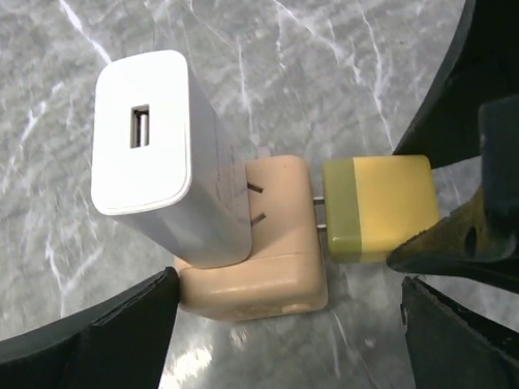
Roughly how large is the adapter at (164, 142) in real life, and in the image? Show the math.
Actual size ≈ 5.8 cm
Edges: (156, 52), (175, 255)
Apparent size = sqrt((175 - 156)^2 + (255 - 52)^2) = 204 px
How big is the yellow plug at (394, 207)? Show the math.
Actual size ≈ 4.4 cm
Edges: (326, 212), (436, 204)
Apparent size = sqrt((436 - 326)^2 + (212 - 204)^2) = 110 px
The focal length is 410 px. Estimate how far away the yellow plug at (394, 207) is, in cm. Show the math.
Depth = focal length * actual size / apparent size = 410 * 4.4 / 110 = 16.4 cm
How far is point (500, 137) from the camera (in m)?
0.060
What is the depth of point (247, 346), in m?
0.200
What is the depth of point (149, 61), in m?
0.104
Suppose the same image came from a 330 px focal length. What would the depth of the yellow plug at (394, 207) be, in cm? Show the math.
Depth = focal length * actual size / apparent size = 330 * 4.4 / 110 = 13.2 cm
